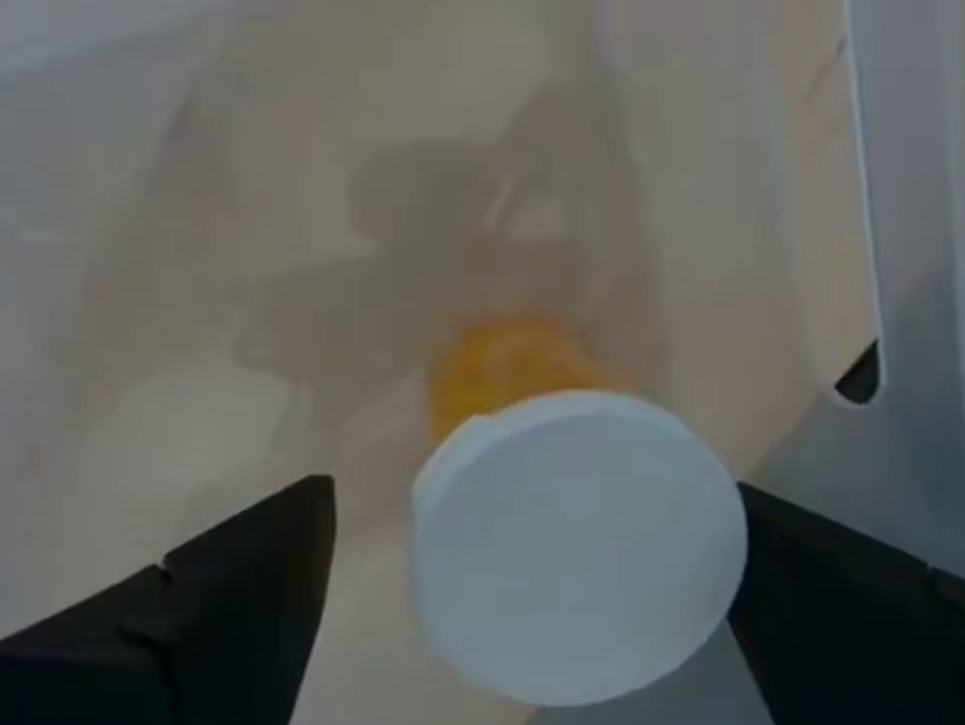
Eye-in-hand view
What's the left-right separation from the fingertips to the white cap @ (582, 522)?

0.5 cm to the right

